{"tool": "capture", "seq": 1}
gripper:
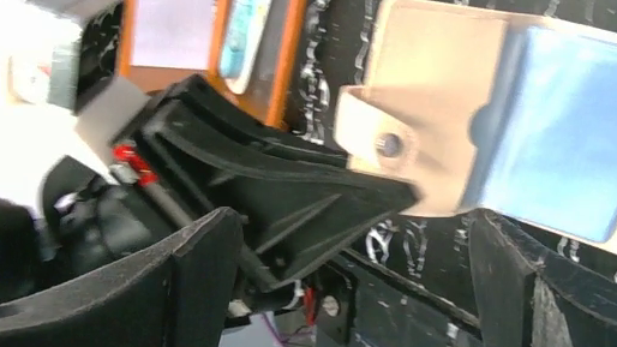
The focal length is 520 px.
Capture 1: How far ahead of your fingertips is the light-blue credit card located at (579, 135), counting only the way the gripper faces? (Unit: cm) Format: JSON {"result_cm": 8.3}
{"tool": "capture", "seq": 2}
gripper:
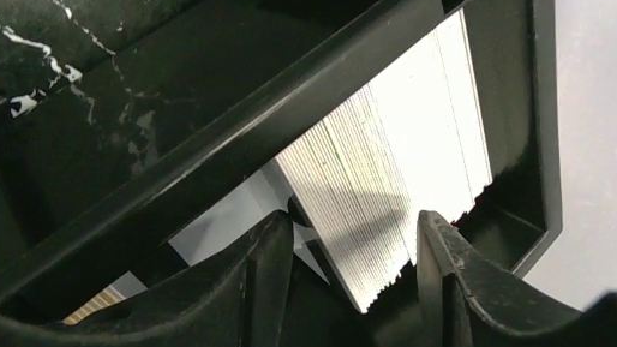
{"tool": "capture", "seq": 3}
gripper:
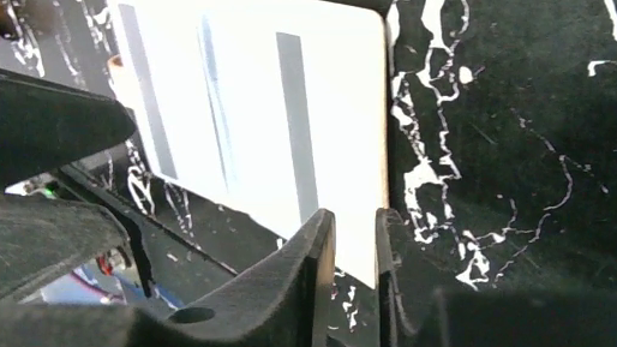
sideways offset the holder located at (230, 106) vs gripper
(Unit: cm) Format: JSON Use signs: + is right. {"right_cm": -5.2}
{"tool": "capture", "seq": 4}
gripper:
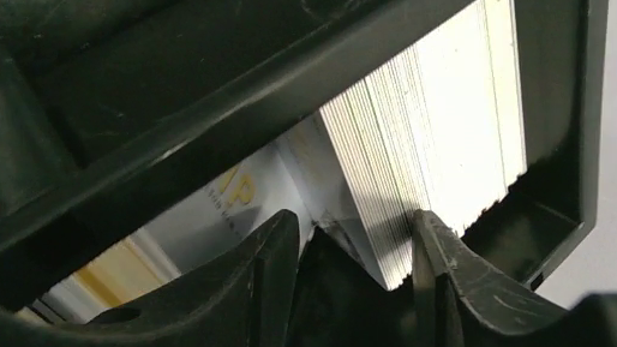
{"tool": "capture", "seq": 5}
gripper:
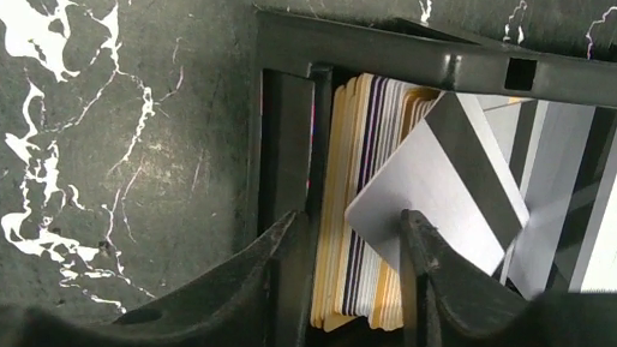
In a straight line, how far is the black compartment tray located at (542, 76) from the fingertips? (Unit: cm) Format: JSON {"result_cm": 6.6}
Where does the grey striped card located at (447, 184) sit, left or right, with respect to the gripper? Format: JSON {"result": "right"}
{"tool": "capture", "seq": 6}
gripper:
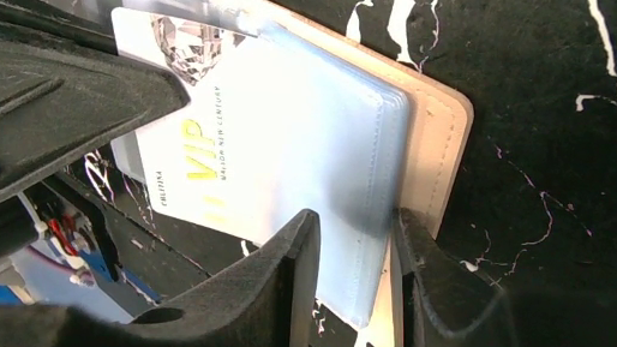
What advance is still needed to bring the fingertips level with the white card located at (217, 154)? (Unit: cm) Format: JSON {"result_cm": 3.3}
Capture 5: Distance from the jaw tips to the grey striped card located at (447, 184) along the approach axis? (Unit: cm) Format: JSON {"result_cm": 1.8}
